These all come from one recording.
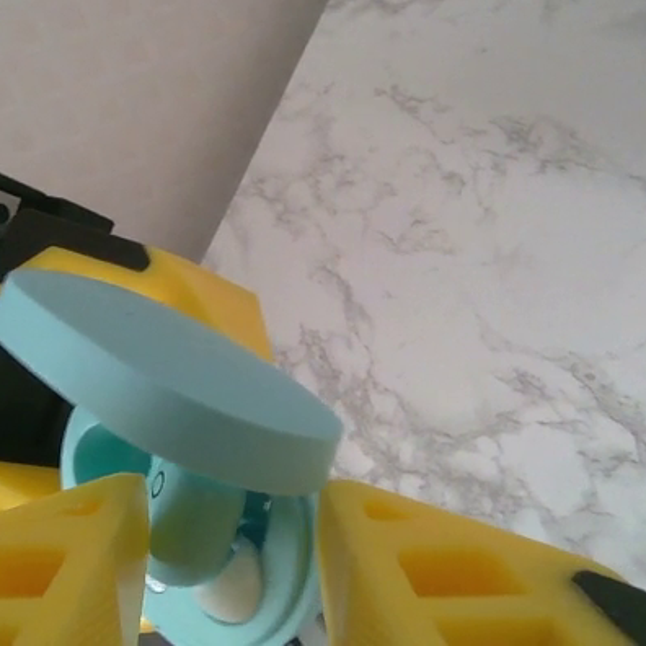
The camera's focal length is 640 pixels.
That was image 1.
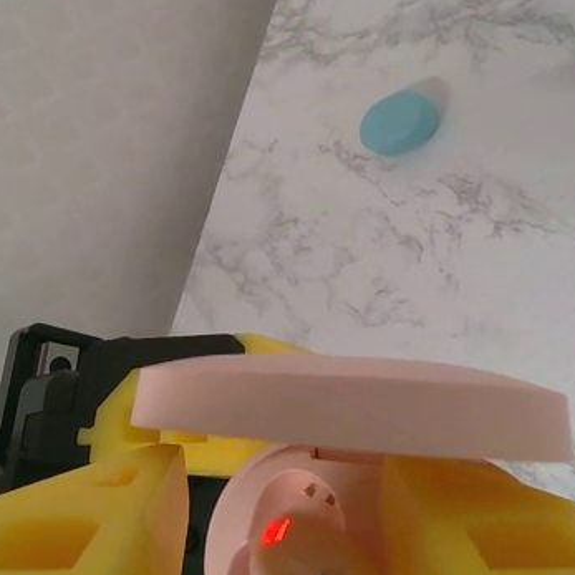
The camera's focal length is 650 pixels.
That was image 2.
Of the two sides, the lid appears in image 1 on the left.
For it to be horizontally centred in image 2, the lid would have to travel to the left.
